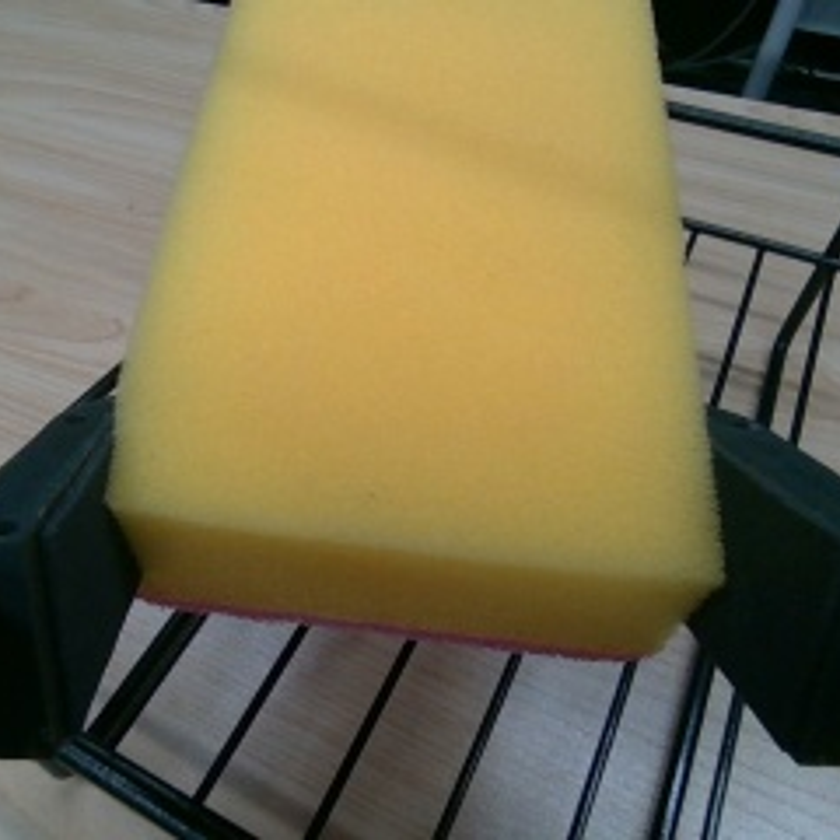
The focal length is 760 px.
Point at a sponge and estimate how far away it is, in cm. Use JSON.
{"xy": [411, 463], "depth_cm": 7.8}
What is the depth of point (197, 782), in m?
0.152
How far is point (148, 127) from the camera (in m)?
0.328
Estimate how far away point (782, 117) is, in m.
0.318
